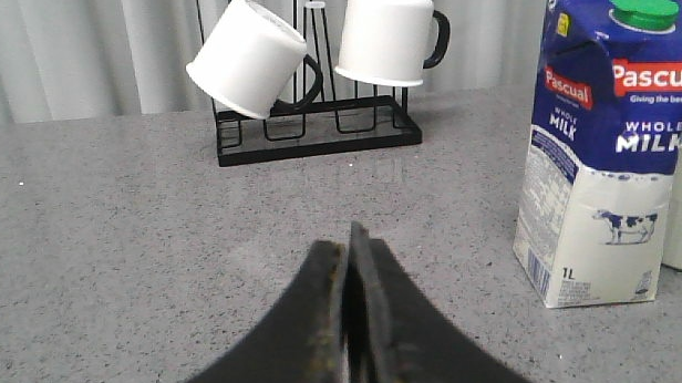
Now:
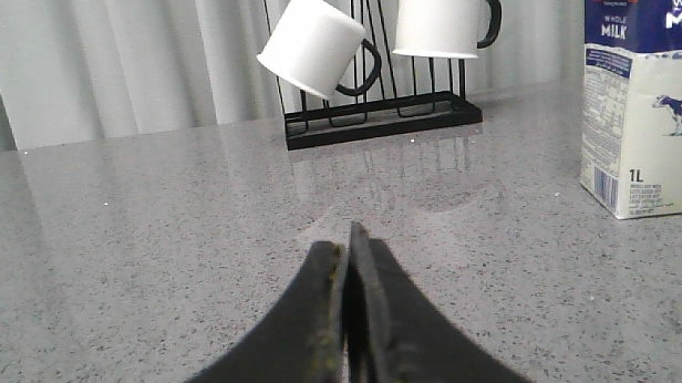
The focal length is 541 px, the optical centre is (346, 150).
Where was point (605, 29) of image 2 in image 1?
[553, 119]
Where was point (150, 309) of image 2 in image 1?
out of view
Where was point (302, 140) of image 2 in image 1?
[235, 156]
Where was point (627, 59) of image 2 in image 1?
[573, 163]
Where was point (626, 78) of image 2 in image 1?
[569, 182]
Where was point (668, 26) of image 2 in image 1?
[618, 149]
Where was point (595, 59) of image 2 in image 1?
[540, 142]
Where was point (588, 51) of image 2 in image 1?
[534, 132]
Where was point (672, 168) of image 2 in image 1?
[603, 271]
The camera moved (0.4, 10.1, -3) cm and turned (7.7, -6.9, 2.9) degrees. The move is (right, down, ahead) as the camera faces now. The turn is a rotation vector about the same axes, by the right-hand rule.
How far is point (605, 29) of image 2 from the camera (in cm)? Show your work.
In image 1: (553, 119)
Lens distortion: small
With the camera's turn undone = (553, 119) rotated by (-7.7, 6.9, -2.9) degrees = (632, 179)
Parallax in y = 179 - 29 = 150 px
Pixels from centre = 179 - 150 = 29 px
Depth = (focal length * move down - pixels from centre * move ahead) / parallax = (541 * 10.1 - 29 * (-3)) / 150 = (5464.1 - (-87)) / 150 = 5551.1 / 150 = 37.0 cm
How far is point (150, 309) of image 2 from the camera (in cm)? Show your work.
In image 1: out of view, so can't triangulate
Depth by eye ~ 32.8 cm
